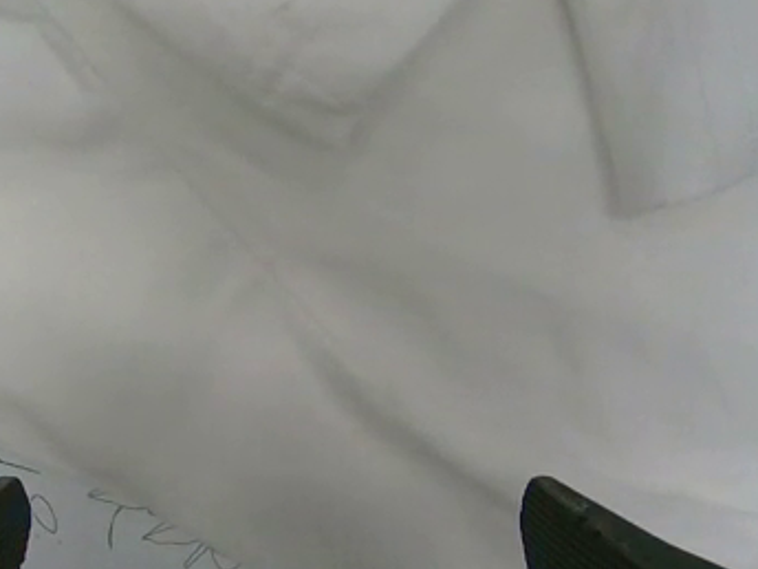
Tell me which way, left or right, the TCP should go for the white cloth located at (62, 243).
left
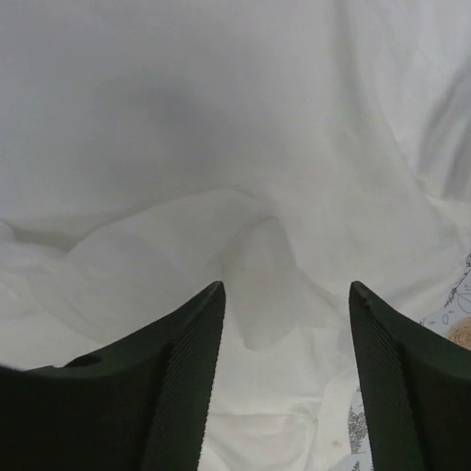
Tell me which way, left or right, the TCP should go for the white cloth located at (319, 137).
right
